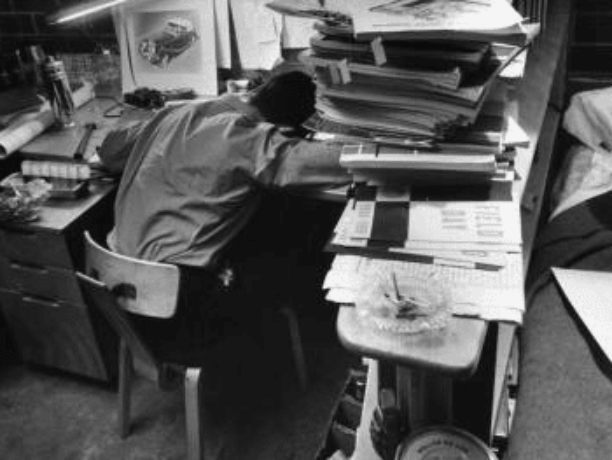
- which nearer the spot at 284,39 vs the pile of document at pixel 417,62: the pile of document at pixel 417,62
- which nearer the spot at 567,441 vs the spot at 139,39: the spot at 567,441
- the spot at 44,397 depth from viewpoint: 2.36 metres
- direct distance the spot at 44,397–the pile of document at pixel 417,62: 1.70 metres
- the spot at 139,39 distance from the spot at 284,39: 0.52 metres
